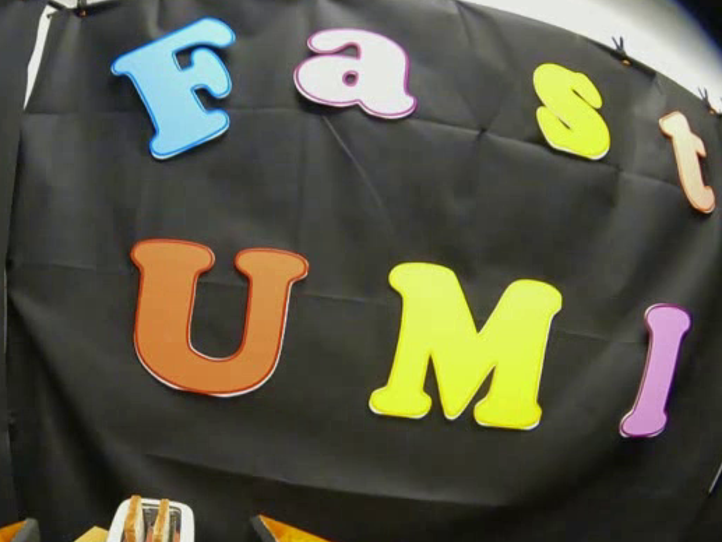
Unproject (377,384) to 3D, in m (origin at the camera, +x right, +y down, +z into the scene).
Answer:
(0.036, 0.212, 0.742)

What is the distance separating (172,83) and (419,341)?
27.66 inches

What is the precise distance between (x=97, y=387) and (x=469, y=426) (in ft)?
2.27

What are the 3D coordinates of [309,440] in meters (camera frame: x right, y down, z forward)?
(-0.072, 0.324, 0.711)

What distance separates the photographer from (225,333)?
72.2cm

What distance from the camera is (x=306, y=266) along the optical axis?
2.463 feet

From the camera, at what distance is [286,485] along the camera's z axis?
26.97 inches

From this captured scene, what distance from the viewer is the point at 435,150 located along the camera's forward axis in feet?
2.58

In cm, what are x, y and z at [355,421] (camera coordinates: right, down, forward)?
(0.4, 28.2, 72.7)

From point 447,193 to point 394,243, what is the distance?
14.6cm

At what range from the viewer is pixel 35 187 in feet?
2.24

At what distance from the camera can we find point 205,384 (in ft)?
2.31

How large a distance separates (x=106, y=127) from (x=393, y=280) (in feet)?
2.07

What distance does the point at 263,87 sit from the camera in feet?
2.54

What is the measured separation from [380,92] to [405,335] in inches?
19.17

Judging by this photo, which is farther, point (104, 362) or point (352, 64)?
point (352, 64)

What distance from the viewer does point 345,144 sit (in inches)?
30.49

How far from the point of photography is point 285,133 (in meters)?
0.77

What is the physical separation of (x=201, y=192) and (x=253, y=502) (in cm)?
63.9

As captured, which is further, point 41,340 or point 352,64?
point 352,64
